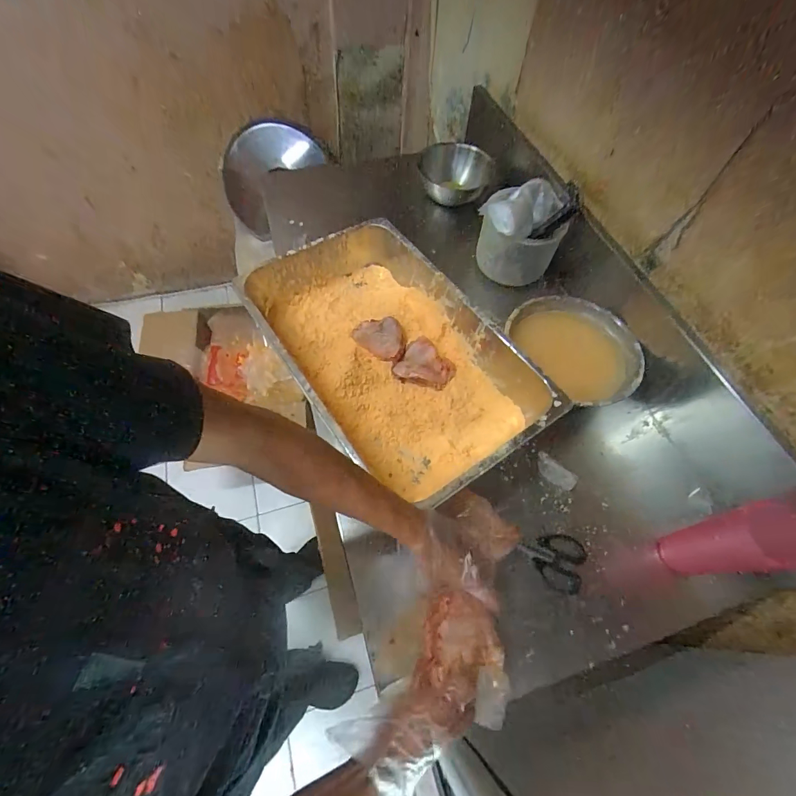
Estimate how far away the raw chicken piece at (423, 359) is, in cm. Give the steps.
Opposite edges: (405, 346), (445, 386)
True size ≈ 10.2 cm
Size in the image = √((445 − 405)² + (386 − 346)²) = 57 px
Focal length ≈ 390 px
Depth = focal length × true size / size in the image = 390 × 10.2 / 57 = 69.8 cm
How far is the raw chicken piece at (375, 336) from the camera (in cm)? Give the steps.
Opposite edges: (351, 337), (405, 337)
True size ≈ 10.0 cm
Size in the image = 405 − 351 = 54 px
Depth = focal length × true size / size in the image = 390 × 10.0 / 54 = 72.2 cm
